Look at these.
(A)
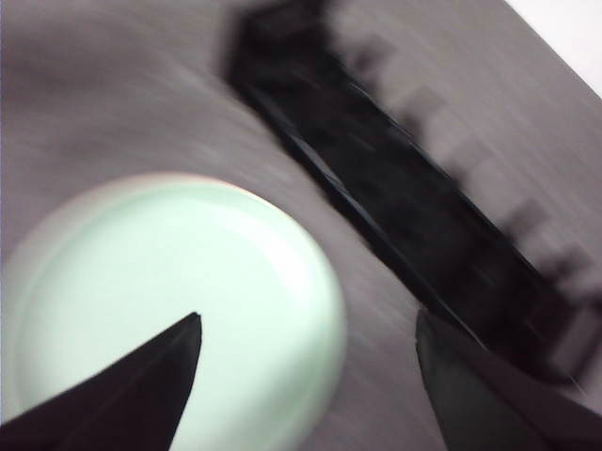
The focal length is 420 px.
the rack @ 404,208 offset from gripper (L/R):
3.3 inches to the right
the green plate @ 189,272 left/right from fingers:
3.5 inches to the left
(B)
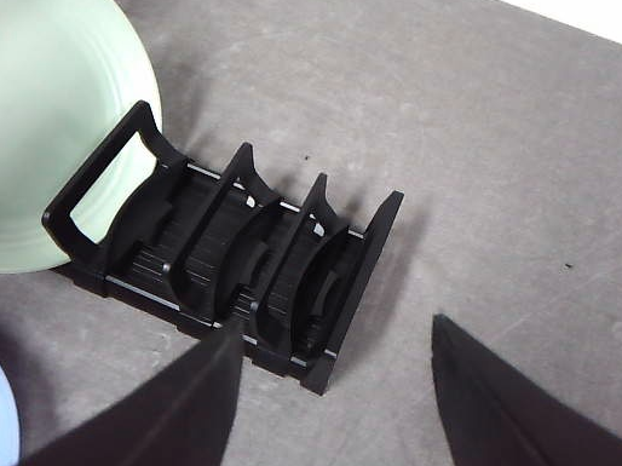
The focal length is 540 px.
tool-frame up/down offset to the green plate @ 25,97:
0.3 inches up
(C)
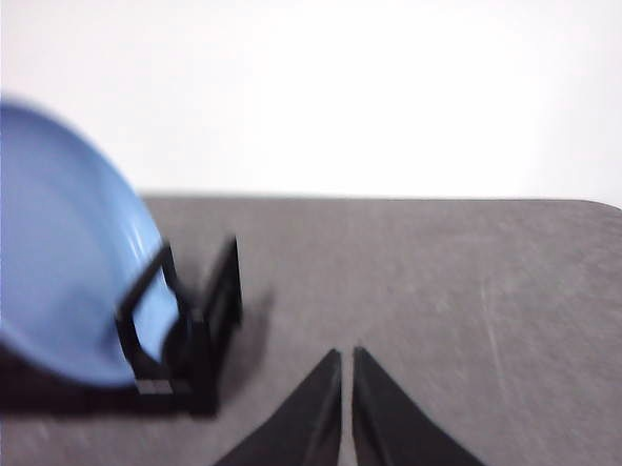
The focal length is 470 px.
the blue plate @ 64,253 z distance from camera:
13.3 inches
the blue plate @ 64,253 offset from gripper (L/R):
7.9 inches to the left
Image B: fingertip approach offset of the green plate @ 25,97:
9.9 inches
